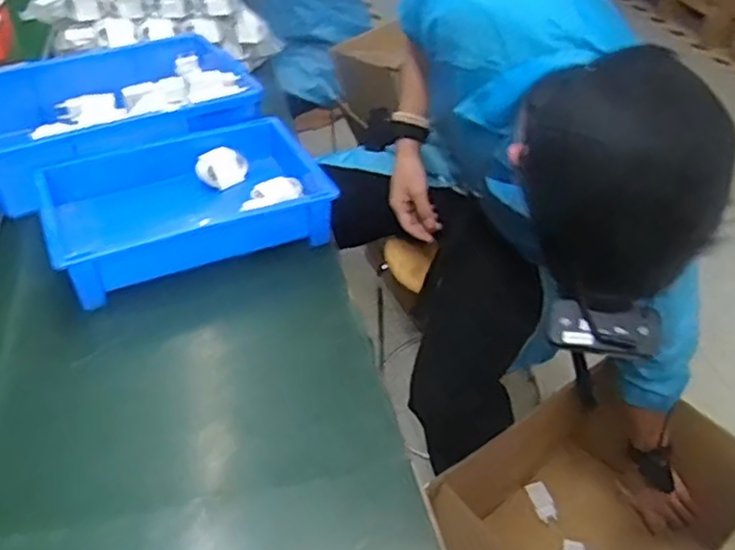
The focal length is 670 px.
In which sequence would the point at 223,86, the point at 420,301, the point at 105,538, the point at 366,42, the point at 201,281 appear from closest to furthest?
the point at 105,538
the point at 201,281
the point at 223,86
the point at 420,301
the point at 366,42

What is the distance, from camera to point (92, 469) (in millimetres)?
557

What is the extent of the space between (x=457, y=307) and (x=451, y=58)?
20.54 inches

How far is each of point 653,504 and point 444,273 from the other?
555mm

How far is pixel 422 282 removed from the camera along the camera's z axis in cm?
118.6

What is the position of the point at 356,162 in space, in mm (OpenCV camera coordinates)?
(-20, -209, 1248)

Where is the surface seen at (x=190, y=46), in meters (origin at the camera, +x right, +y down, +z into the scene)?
(-0.278, -0.357, 1.054)

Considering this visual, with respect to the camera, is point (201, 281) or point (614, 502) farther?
point (614, 502)

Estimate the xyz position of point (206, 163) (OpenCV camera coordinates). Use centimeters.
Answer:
(-20.5, -14.1, 85.6)

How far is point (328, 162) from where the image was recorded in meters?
1.286

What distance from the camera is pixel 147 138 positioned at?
2.774ft

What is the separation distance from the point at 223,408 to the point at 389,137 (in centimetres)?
55.3

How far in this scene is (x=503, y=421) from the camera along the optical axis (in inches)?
46.75

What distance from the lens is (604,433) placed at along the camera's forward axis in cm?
120.9

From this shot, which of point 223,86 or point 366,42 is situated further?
point 366,42

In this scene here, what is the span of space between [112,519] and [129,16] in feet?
2.760

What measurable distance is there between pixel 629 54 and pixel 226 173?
1.627 feet

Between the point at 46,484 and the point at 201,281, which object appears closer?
the point at 46,484

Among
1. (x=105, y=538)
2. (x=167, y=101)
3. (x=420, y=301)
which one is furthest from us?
(x=420, y=301)

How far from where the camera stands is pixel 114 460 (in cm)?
56.9

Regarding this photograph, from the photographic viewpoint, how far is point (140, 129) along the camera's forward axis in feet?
2.766

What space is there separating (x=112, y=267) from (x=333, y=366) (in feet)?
0.830

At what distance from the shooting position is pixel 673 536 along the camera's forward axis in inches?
46.31
